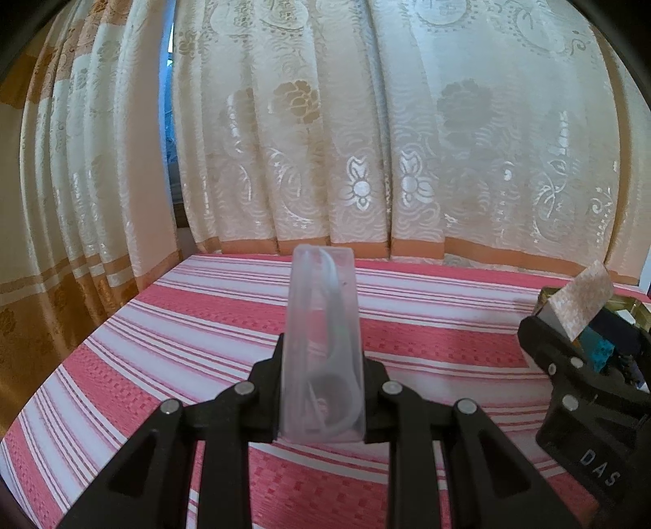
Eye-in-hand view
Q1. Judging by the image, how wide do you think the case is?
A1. approximately 0.024 m

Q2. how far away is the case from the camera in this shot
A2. approximately 0.074 m

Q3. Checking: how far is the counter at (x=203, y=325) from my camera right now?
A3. approximately 0.270 m

